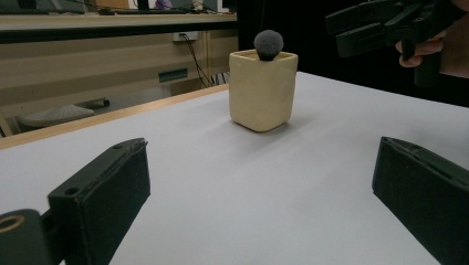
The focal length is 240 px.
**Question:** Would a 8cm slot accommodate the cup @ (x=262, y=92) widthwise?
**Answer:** no

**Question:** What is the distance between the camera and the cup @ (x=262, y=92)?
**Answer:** It's 0.333m away.

